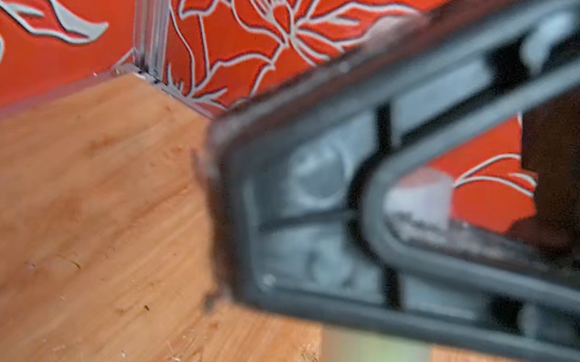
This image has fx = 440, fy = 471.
For the point at column 163, row 332 versus the point at column 296, row 18, closer to the camera is the point at column 163, row 332.
By my estimate, the point at column 52, row 68 is 636 mm from the camera.
Looking through the camera, the point at column 186, row 6 is about 717 mm away.
The point at column 102, row 34 is at a depth of 685 mm.
